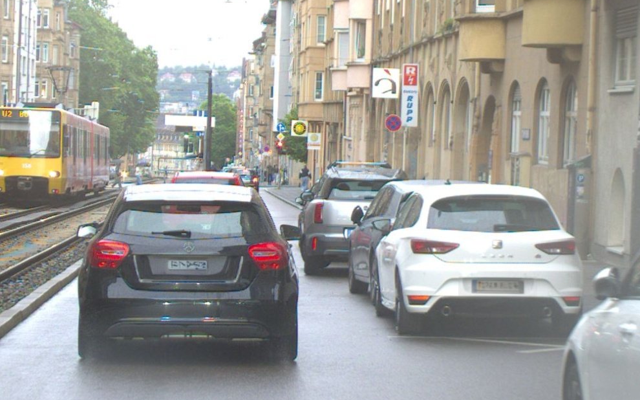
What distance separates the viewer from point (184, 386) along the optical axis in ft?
54.1

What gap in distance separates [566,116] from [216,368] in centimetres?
2778

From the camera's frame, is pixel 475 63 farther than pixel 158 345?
Yes

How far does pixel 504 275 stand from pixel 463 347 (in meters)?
0.76

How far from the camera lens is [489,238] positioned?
2060cm

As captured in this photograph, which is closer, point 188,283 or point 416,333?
point 188,283

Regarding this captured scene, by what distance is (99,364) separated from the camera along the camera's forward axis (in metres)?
17.1

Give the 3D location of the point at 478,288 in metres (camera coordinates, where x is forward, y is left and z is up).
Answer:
(20.54, -1.46, -0.82)

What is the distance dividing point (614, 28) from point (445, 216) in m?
17.1

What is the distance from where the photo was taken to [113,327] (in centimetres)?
1686

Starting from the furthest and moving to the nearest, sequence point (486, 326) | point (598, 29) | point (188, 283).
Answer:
point (598, 29) > point (486, 326) > point (188, 283)

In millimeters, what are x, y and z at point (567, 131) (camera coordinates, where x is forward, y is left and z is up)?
(43949, -4877, 1350)

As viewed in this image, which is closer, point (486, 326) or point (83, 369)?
point (83, 369)

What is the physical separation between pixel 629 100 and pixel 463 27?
82.9 ft

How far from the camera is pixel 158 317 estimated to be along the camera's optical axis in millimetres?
16840

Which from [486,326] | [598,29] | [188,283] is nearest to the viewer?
[188,283]

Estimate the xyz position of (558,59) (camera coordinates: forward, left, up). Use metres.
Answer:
(44.41, -4.75, 2.78)

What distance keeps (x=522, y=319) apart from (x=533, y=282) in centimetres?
36

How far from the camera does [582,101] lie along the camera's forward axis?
41487mm

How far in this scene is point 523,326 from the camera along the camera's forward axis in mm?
22445

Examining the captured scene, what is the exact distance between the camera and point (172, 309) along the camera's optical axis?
55.3ft

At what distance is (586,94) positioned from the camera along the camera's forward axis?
41418 mm

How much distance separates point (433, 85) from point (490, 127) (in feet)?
32.9
